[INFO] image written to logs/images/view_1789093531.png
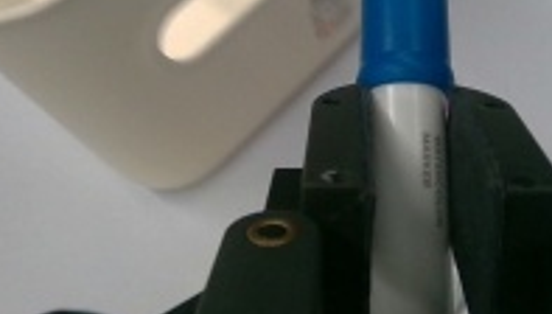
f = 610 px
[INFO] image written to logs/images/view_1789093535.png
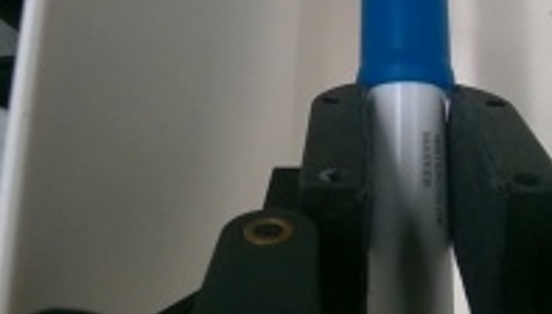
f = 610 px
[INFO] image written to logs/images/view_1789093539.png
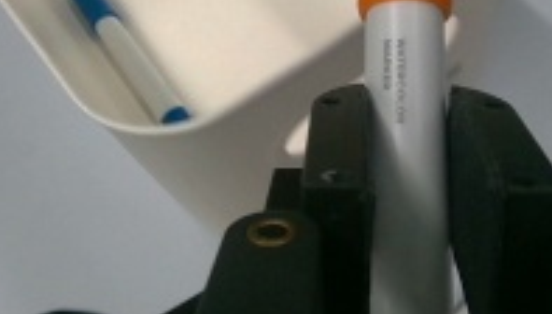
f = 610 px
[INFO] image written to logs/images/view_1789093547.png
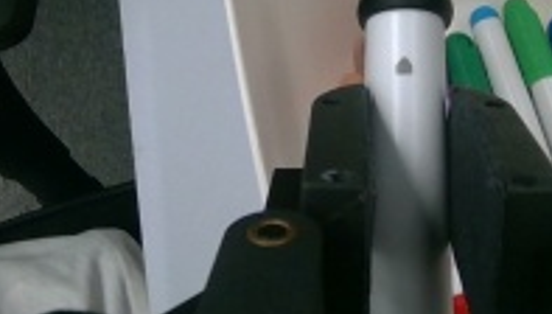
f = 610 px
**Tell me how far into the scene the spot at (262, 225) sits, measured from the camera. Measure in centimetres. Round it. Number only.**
7

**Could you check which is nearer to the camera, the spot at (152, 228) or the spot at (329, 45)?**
spot at (329, 45)

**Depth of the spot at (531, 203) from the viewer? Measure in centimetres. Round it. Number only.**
6

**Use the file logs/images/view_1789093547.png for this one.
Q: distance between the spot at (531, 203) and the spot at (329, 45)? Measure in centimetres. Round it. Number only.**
21

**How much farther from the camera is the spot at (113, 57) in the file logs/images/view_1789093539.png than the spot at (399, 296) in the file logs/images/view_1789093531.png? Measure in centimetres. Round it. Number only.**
26

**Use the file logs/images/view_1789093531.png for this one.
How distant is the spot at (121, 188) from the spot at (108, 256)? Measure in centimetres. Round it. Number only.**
3

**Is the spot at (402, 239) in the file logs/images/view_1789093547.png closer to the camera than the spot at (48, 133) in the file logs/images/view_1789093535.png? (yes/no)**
no

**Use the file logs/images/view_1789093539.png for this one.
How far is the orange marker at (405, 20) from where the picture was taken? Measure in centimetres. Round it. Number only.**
10

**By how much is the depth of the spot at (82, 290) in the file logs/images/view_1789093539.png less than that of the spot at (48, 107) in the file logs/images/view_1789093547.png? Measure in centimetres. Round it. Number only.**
88

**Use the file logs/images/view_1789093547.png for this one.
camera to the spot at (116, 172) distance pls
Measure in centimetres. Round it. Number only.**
112

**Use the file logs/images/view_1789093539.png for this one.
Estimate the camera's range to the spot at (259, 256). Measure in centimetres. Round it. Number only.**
7

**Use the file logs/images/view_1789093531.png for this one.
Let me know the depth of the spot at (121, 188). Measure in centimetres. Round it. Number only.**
32

